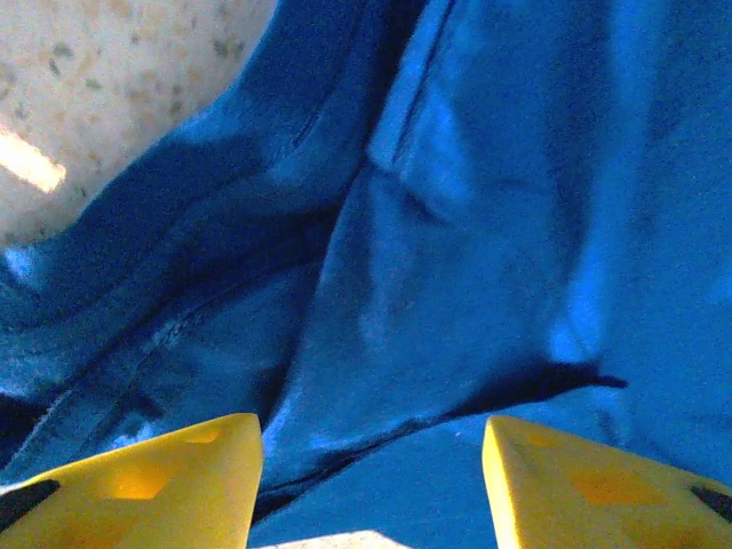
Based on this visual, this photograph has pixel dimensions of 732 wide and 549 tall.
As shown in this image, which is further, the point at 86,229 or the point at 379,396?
the point at 379,396

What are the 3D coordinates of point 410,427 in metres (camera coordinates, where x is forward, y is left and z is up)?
(0.151, -0.015, -0.052)

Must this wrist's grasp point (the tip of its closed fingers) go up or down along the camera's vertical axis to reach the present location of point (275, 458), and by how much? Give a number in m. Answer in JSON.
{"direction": "down", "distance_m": 0.024}

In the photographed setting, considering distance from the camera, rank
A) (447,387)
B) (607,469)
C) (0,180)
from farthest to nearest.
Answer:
1. (447,387)
2. (0,180)
3. (607,469)

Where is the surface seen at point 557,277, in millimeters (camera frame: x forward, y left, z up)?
(132, -57, -1)

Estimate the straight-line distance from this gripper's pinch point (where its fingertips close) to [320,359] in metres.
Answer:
0.037

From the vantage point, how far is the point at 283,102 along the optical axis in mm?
93

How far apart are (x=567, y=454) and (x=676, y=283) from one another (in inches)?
3.88

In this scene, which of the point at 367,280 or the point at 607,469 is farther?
the point at 367,280

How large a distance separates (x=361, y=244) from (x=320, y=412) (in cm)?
5.3

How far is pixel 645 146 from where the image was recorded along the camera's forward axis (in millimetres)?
116

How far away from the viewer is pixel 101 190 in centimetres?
9.9

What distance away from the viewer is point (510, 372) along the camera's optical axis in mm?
148

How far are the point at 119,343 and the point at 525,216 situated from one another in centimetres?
11.4

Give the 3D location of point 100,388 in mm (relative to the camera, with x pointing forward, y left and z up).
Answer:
(120, 72, -31)

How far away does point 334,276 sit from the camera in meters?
0.118

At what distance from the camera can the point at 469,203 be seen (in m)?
0.114

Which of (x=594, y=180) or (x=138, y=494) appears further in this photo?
(x=594, y=180)

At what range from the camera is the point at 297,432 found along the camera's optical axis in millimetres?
135

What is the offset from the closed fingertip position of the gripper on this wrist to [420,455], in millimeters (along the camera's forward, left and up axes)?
(67, -18, -31)

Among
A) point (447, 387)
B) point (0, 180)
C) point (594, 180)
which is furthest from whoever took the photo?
point (447, 387)

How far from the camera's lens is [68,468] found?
0.225 ft

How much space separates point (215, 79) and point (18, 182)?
4.8 centimetres

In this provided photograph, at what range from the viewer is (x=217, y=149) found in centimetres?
9.5

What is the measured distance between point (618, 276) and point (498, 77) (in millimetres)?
73

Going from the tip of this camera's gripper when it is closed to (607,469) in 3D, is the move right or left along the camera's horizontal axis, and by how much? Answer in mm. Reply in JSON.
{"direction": "right", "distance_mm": 37}

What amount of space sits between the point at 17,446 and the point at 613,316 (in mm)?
180
